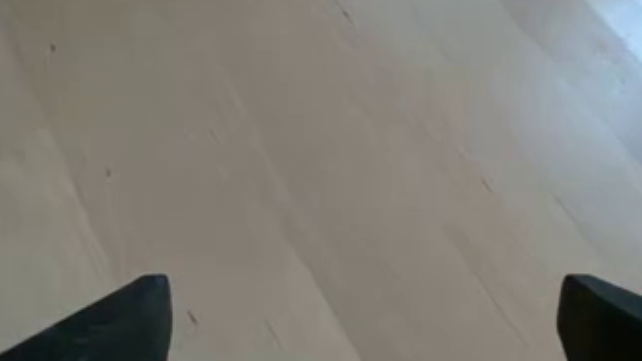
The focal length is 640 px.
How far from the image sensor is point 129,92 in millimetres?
197

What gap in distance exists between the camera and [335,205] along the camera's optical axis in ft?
0.634

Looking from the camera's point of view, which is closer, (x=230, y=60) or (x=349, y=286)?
(x=349, y=286)

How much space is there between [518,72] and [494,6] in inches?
1.51

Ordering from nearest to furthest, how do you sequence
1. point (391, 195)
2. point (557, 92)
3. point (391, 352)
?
point (391, 352), point (391, 195), point (557, 92)

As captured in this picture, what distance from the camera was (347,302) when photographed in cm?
17.5

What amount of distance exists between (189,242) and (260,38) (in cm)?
8.6

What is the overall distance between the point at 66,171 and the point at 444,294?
11.1 centimetres

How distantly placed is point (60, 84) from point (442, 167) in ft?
0.400

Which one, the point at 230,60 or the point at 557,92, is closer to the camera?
the point at 230,60

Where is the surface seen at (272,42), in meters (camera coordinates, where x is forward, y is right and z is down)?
(0.227, -0.017, -0.048)

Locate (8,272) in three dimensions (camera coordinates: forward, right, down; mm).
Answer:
(154, -76, 22)

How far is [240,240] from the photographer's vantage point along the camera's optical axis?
17.7 centimetres

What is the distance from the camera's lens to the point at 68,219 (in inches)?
6.57

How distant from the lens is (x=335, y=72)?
0.227 m

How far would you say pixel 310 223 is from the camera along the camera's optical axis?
0.615 ft

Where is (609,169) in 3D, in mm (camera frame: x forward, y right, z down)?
(237, 105, -4)

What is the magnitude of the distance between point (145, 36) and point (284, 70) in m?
0.047

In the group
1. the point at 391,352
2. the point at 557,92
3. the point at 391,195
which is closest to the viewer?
the point at 391,352

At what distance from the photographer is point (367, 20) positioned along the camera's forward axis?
248mm

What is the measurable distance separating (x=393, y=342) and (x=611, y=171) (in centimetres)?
11.7

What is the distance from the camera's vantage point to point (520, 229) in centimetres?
20.8
